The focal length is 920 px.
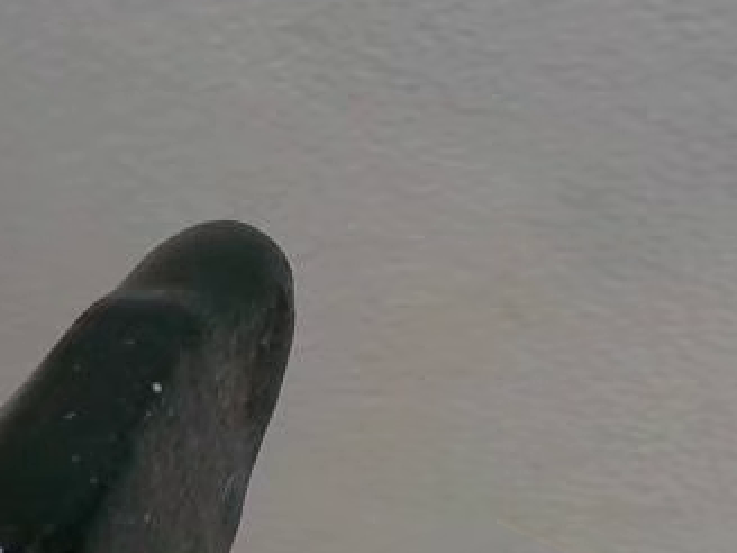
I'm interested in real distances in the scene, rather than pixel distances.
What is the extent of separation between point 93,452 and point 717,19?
5.61 inches

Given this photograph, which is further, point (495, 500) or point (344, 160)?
point (495, 500)

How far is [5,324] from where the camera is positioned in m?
0.265

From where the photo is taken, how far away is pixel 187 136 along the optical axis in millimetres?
211

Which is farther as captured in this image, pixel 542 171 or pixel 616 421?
pixel 616 421

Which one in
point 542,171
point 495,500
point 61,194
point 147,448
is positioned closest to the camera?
point 147,448

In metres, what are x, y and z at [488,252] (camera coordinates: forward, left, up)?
(0.213, -0.028, 0.006)

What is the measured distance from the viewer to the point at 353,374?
248mm

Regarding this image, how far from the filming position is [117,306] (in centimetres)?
7.8

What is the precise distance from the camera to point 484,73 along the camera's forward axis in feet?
0.603

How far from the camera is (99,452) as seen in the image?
0.216 feet

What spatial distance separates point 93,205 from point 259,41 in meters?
0.066

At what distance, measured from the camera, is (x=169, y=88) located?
204 mm

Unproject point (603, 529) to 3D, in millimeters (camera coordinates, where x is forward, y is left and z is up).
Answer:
(266, -68, -73)

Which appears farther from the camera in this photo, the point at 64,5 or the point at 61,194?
the point at 61,194

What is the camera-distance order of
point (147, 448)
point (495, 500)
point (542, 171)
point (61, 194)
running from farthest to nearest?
1. point (495, 500)
2. point (61, 194)
3. point (542, 171)
4. point (147, 448)

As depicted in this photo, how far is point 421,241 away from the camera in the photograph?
0.708ft

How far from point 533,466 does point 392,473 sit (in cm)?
4.1

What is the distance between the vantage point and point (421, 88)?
19.0cm

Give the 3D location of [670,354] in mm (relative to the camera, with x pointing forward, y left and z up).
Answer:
(220, -74, -19)

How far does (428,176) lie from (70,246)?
3.72 inches

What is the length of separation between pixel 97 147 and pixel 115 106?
0.013m
